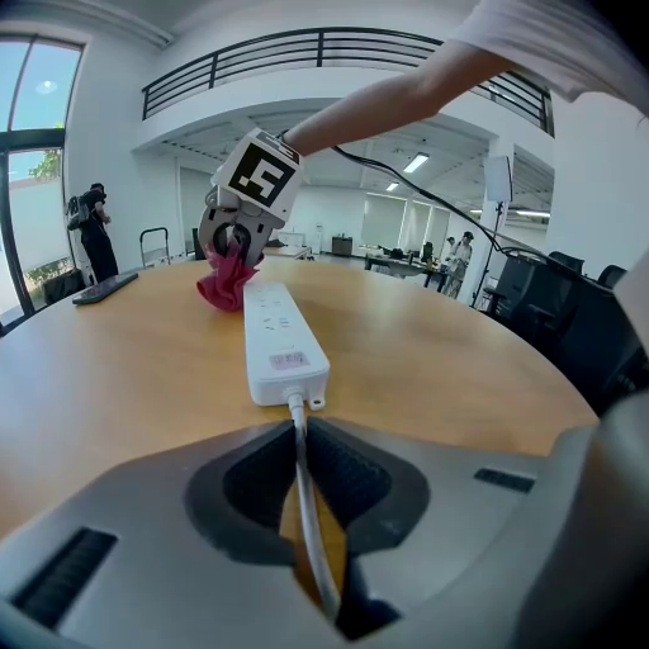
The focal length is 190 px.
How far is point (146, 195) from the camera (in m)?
2.19
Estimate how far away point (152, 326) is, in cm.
20.1
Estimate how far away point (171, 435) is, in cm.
10.0
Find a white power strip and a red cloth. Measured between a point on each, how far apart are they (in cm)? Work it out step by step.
White power strip: at (278, 344), depth ≈ 15.0 cm
Red cloth: at (227, 280), depth ≈ 23.8 cm
Offset across the image ≈ 10.7 cm
Depth offset = 23.8 − 15.0 = 8.8 cm
Straight-line distance = √(offset across the image² + depth offset²) = √(10.7² + 8.8²) = 13.9 cm
